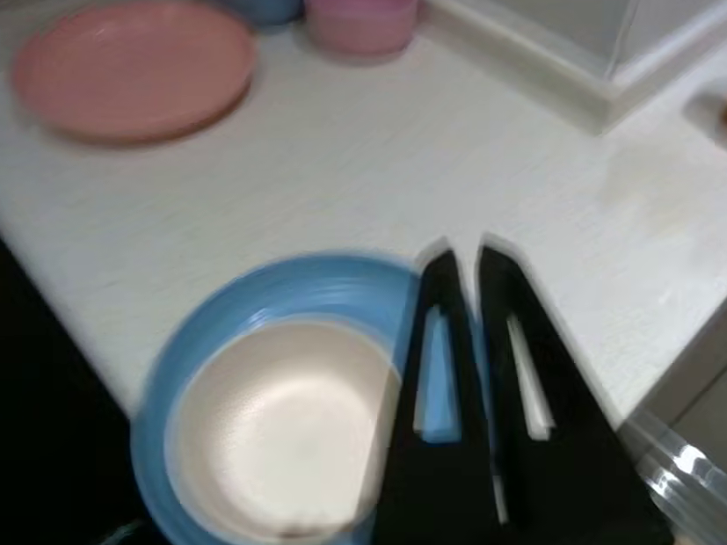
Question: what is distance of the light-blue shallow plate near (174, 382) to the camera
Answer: roughly 33.2 cm

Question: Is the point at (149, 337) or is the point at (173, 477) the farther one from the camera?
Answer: the point at (149, 337)

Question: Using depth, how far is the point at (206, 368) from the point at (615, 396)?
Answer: roughly 24.2 cm

